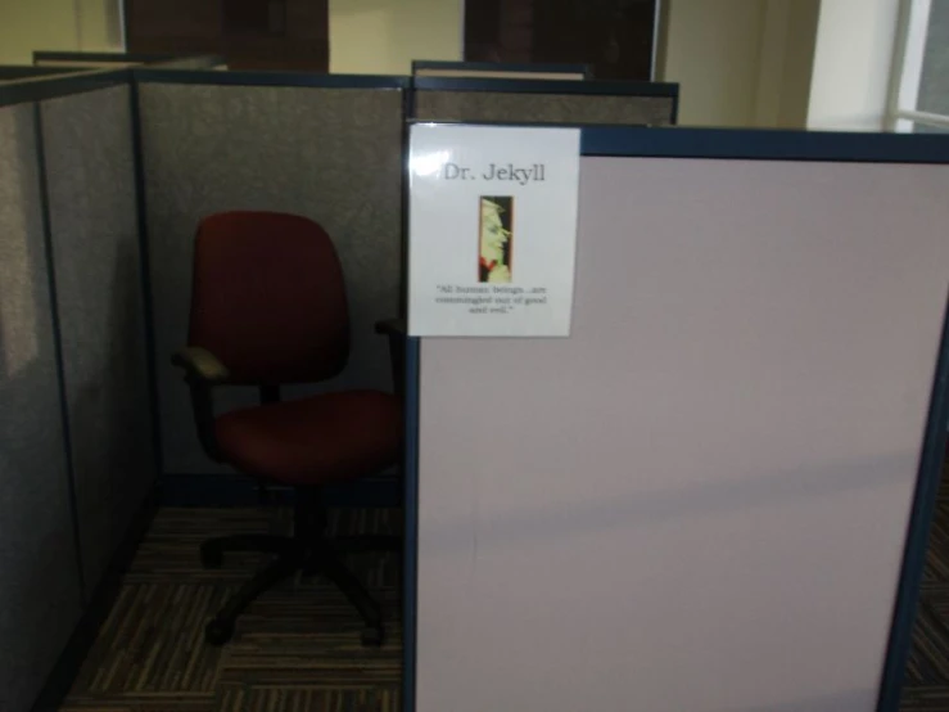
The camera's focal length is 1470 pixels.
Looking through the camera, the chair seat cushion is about 3.30 m away.
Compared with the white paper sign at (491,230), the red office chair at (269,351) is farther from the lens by 1.37 m.
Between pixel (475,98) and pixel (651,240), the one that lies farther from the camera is pixel (475,98).
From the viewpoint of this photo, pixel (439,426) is 2.15 m away.
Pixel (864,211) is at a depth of 2.12 m.
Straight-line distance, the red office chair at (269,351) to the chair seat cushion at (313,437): 0.28 m.
